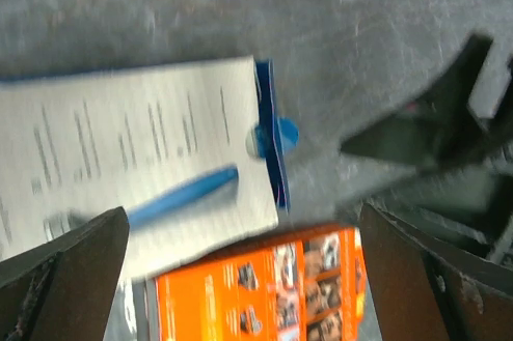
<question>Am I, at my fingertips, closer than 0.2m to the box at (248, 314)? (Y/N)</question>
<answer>Y</answer>
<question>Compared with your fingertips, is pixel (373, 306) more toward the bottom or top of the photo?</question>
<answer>bottom</answer>
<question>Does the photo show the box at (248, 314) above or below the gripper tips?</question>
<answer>below</answer>
